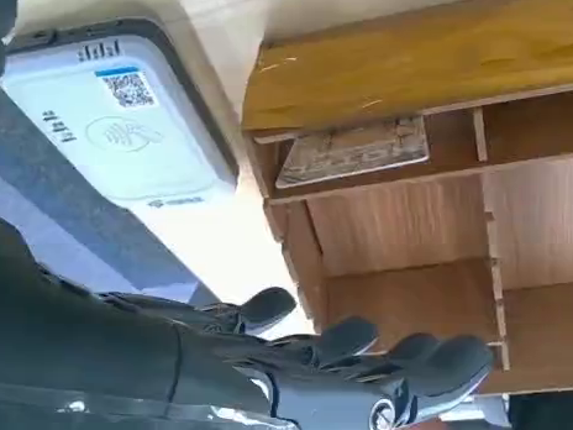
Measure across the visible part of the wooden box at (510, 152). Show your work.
Physical size ≈ 20.0 cm
Edges: (478, 0), (560, 388)
Apparent size = √((560 − 478)² + (388 − 0)²) = 397 px
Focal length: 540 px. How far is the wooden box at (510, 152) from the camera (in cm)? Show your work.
Depth = focal length × physical size ÷ apparent size = 540 × 20.0 ÷ 397 = 27.2 cm
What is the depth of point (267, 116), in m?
0.234
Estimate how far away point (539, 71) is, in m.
0.207
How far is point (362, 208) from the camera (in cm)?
29.7
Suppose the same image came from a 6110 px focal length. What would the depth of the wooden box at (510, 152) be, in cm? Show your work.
Depth = focal length × physical size ÷ apparent size = 6110 × 20.0 ÷ 397 = 307.8 cm
